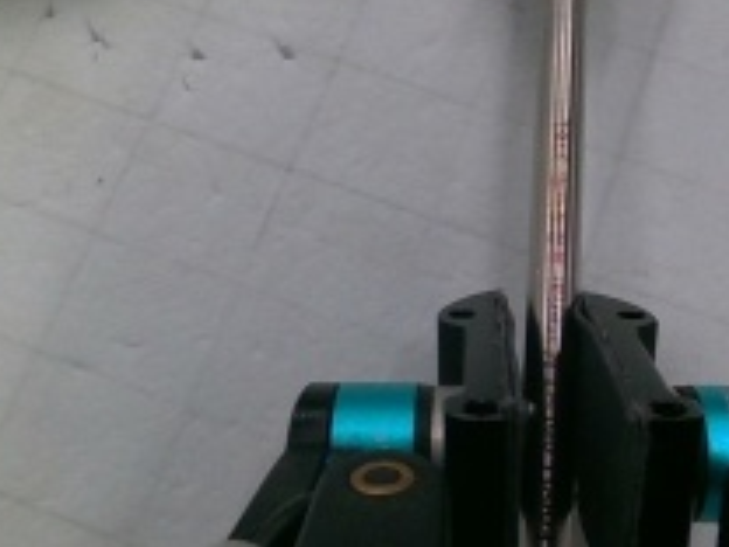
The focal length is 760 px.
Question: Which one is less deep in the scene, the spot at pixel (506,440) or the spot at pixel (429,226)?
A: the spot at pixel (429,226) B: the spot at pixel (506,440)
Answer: B

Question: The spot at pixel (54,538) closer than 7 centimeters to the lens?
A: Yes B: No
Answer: B

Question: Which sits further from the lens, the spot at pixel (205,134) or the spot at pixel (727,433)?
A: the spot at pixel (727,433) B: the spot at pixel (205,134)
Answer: B

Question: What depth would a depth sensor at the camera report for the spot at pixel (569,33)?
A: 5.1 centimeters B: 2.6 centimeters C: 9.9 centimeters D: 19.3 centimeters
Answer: C

